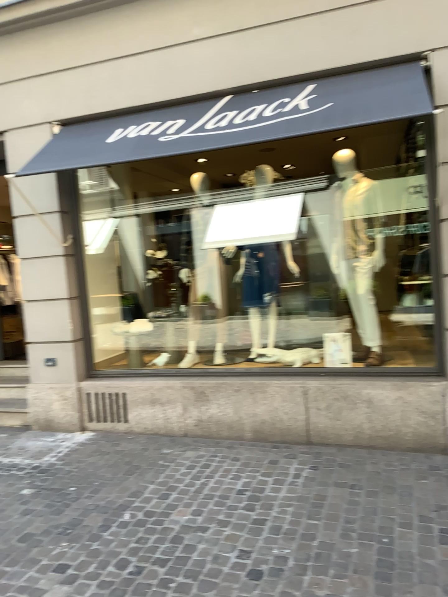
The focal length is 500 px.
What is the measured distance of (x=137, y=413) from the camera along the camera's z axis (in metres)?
4.57

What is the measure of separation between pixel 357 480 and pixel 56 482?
7.05ft

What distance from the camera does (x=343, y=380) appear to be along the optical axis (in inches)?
159

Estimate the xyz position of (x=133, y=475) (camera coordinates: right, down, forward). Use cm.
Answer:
(-68, 132, 369)

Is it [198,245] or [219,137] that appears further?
[198,245]

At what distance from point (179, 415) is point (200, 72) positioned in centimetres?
292

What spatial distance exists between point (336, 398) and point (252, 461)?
85cm

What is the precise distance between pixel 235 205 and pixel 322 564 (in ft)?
10.8

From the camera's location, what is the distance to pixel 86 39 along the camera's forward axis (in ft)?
14.5

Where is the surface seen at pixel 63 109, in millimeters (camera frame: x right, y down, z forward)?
(-1464, -1693, 4516)

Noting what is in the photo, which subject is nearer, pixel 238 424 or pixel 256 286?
pixel 238 424

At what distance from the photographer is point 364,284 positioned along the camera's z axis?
4.38 m

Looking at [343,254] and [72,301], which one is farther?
[72,301]

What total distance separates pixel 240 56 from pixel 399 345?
2913 mm

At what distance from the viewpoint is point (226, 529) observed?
9.51ft

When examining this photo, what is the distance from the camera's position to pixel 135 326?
491 centimetres

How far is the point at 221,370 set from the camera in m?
4.43

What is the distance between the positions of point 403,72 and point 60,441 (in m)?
4.09

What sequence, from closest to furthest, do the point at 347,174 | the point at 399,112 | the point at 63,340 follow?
the point at 399,112 → the point at 347,174 → the point at 63,340

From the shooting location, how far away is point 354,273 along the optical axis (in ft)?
14.3

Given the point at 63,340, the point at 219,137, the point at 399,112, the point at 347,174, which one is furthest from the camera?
the point at 63,340

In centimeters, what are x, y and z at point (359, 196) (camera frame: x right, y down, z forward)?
(121, -90, 448)

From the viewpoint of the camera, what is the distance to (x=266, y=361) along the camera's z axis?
452 centimetres
